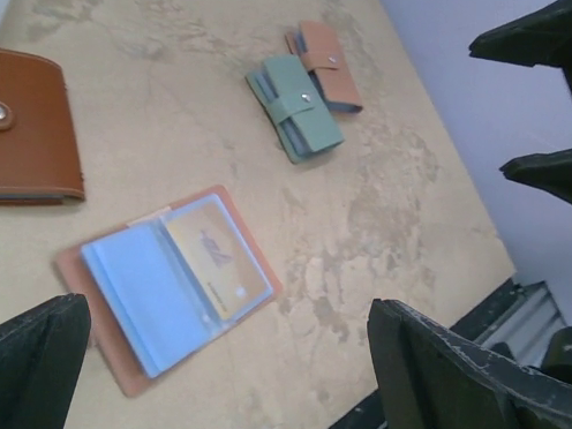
**Question:** Depth to the spot at 160,108, please. Measure in millimetres.
**Answer:** 417 mm.

**Question:** What is the depth value of the spot at 544,171, in millimetres?
**Answer:** 285 mm.

**Question:** Now determine: the spot at 235,377 or the spot at 223,164, which is farther from the camera?
**Answer:** The spot at 223,164.

